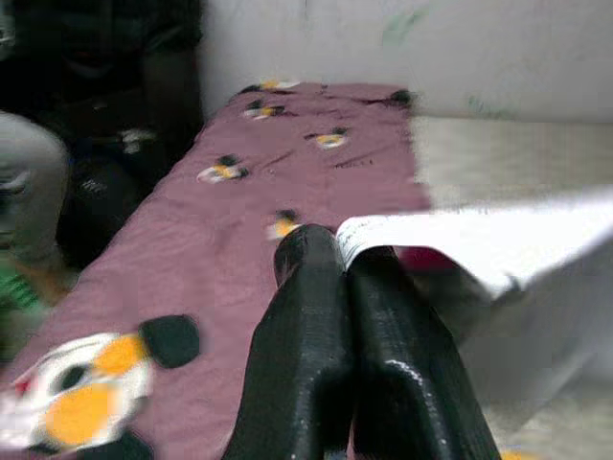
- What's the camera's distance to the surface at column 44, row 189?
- ~0.856 meters
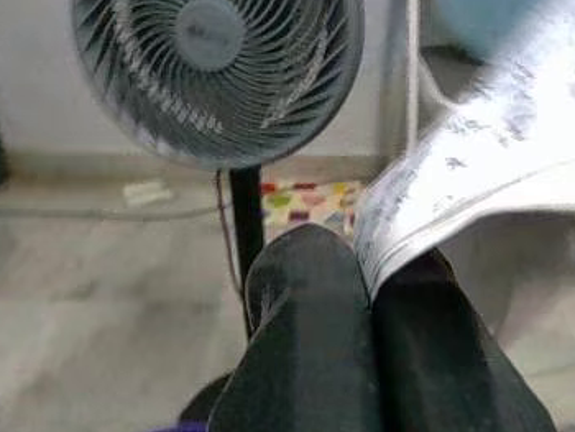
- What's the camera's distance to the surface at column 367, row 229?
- ~0.081 meters
